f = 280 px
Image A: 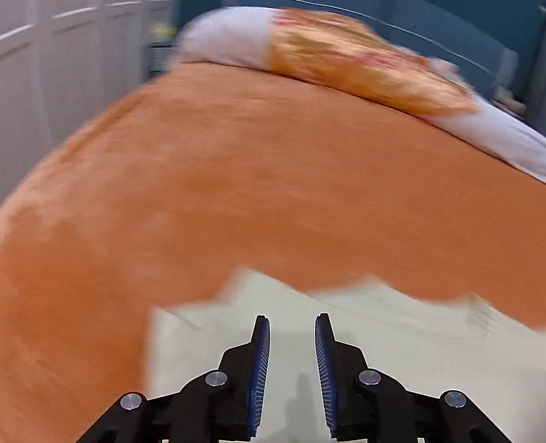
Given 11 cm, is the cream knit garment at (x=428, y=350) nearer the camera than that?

no

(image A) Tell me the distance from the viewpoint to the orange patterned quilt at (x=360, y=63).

~74.0 cm

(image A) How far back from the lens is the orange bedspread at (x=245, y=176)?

~37.6 cm

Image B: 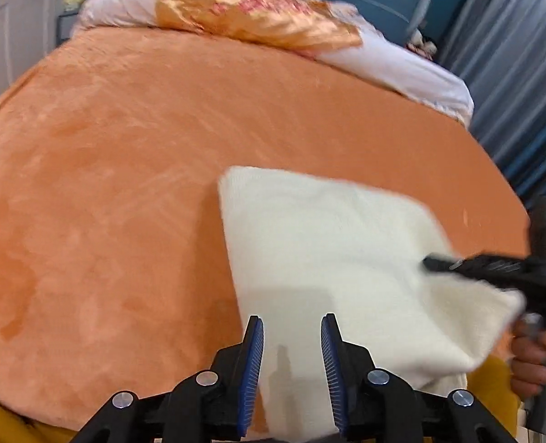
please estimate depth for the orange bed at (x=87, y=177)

~30.3 cm

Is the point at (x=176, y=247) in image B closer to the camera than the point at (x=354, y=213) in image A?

yes

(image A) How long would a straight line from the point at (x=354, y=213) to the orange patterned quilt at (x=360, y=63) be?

~64.2 cm

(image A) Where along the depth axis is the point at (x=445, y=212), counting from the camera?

~40.8 cm

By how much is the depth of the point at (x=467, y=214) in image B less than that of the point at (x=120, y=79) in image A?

70.2 cm

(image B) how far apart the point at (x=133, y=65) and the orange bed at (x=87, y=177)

~39.7 cm

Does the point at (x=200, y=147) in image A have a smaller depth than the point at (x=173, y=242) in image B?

no

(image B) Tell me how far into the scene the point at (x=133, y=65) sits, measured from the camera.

~52.7 cm

